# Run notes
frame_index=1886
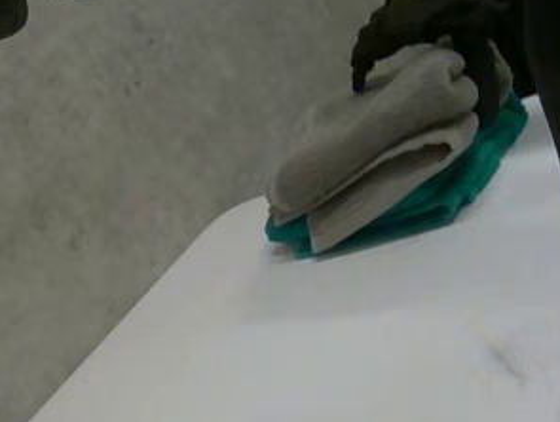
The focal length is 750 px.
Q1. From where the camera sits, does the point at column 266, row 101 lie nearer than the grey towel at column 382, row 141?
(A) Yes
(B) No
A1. B

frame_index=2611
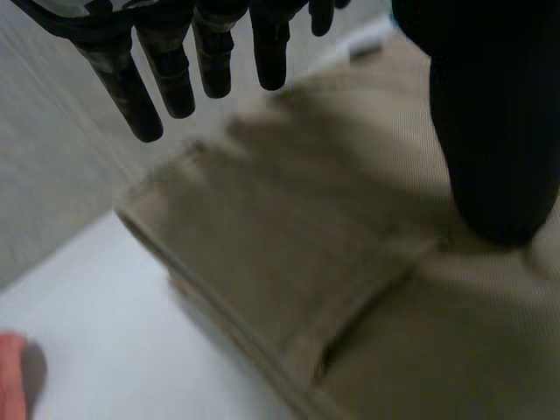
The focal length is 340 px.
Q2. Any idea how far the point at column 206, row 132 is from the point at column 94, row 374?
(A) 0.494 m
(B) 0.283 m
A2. A

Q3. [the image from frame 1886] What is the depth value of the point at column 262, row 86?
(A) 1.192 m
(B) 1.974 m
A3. A

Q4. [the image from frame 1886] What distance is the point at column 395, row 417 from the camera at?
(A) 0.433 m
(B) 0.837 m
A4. A

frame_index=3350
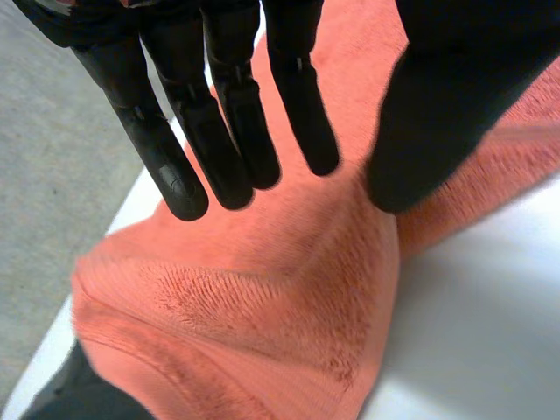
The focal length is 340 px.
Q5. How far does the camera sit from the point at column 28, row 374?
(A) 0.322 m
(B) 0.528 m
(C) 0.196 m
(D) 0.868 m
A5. B

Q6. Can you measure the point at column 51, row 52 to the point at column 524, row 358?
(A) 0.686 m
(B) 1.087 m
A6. A

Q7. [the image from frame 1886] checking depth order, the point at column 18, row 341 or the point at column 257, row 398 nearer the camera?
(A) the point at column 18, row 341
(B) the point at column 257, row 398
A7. B

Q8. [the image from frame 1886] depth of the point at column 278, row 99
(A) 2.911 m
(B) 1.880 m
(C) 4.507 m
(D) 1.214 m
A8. D

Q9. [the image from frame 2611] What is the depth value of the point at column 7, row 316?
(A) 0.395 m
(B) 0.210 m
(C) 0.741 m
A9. A

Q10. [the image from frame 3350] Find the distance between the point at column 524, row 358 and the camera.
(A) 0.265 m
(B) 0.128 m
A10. B

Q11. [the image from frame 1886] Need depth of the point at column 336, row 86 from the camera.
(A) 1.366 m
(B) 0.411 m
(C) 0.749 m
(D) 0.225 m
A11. A

